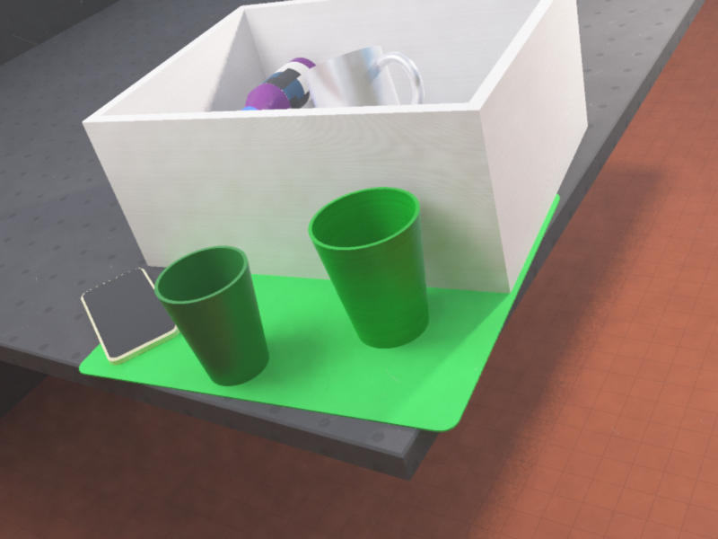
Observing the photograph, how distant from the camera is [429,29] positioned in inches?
35.73

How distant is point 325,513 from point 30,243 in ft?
2.25

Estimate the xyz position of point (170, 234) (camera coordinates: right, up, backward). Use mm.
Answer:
(-191, 36, -842)

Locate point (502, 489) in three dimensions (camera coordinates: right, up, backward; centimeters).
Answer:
(23.3, -35.8, -135.9)

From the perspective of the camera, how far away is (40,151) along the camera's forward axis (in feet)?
4.14

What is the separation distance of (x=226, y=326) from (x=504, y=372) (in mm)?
1018

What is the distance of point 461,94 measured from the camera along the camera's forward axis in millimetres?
939

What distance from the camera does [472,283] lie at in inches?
28.10

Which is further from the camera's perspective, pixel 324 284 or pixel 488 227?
pixel 324 284

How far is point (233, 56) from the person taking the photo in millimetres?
979

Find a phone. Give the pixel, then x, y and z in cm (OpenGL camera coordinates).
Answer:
(128, 316), at (-22.1, -4.5, -80.0)

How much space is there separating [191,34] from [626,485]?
1115mm

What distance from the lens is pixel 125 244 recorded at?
946mm

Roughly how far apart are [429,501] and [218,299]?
0.85 m

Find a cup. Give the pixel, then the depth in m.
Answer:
[218,315], 0.640 m

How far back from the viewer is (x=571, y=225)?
1930mm

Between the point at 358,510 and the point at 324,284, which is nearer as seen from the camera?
the point at 324,284

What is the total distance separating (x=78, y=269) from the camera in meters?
0.92

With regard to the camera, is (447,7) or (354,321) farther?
(447,7)
